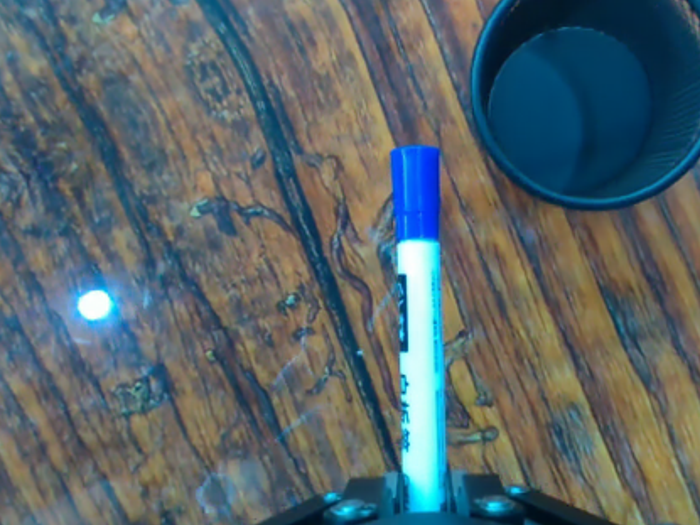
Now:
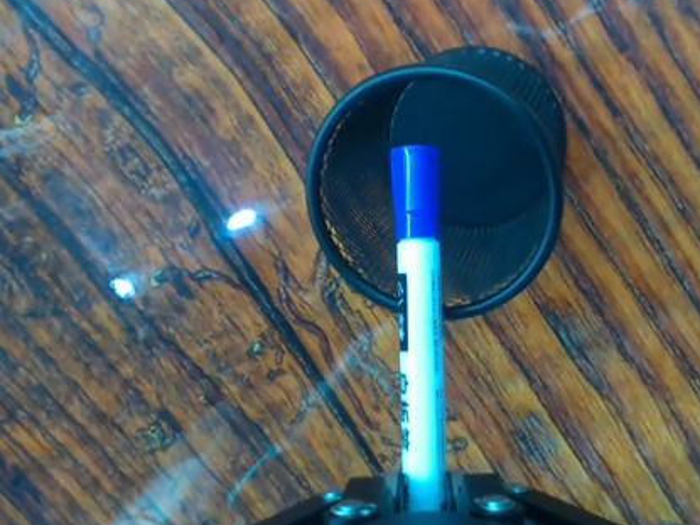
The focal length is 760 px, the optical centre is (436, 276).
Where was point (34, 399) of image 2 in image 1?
[0, 334]
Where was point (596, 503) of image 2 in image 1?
[624, 515]
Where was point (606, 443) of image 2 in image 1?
[644, 445]
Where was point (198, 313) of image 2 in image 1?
[235, 252]
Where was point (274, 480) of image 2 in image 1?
[267, 462]
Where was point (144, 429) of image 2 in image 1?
[126, 385]
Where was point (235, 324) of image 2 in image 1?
[273, 271]
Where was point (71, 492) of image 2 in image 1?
[5, 460]
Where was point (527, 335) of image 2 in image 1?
[583, 317]
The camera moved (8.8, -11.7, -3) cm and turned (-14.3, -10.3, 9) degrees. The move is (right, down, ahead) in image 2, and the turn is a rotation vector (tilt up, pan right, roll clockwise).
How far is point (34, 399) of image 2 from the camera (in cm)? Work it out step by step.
In image 1: (0, 334)
Lens distortion: small
With the camera's turn undone = (0, 334) rotated by (14.3, 10.3, -9) degrees = (164, 199)
Shift in y = 199 − 399 = -200 px
Pixels from centre = 199 − 276 = -77 px
Depth = (focal length × move down − pixels from centre × move ahead) ÷ shift = (760 × (-11.7) − (-77) × (-3)) ÷ (-200) = (-8892 − 231) ÷ (-200) = -9123 ÷ (-200) = 45.6 cm
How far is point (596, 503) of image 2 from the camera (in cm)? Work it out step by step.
In image 1: (624, 515)
Lens distortion: small
With the camera's turn undone = (624, 515) rotated by (14.3, 10.3, -9) degrees = (788, 284)
Shift in y = 284 − 503 = -219 px
Pixels from centre = 284 − 276 = 8 px
Depth = (focal length × move down − pixels from centre × move ahead) ÷ shift = (760 × (-11.7) − 8 × (-3)) ÷ (-219) = (-8892 − (-24)) ÷ (-219) = -8868 ÷ (-219) = 40.5 cm
